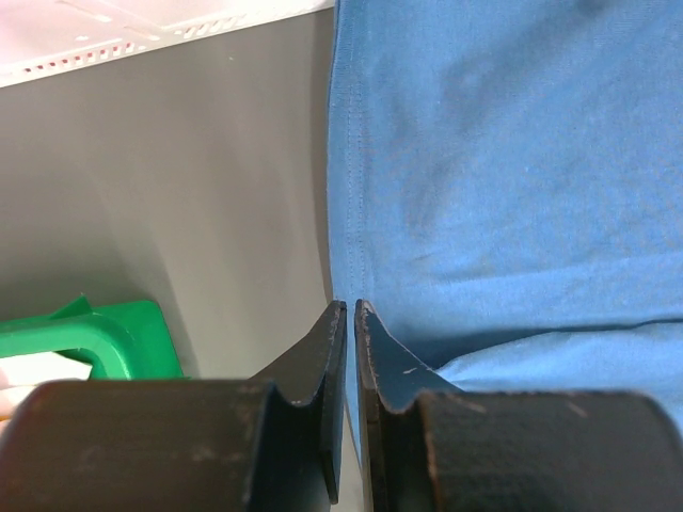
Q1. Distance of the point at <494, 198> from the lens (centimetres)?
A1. Looks like 21.0 centimetres.

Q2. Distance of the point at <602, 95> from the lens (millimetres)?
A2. It's 192 millimetres away.

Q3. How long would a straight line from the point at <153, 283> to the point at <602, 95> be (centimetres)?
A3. It's about 25.1 centimetres.

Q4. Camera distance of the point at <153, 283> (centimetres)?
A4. The camera is 23.7 centimetres from the point at <153, 283>.

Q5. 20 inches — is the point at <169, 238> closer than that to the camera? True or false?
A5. true

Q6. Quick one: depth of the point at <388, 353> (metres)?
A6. 0.094 metres or so.

